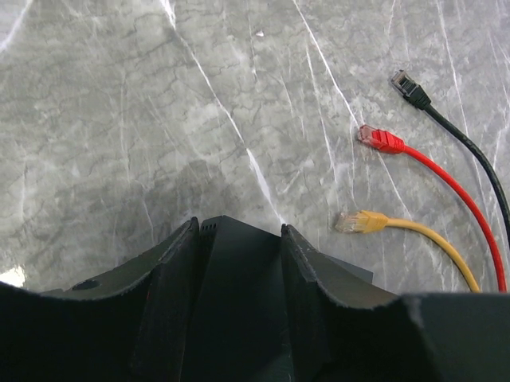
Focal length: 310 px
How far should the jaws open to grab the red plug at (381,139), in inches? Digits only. 0.6
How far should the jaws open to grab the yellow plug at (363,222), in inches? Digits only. 0.6
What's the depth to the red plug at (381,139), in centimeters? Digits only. 23.1
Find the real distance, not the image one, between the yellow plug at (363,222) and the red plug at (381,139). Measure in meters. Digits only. 0.069
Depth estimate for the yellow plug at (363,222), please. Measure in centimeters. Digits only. 20.4
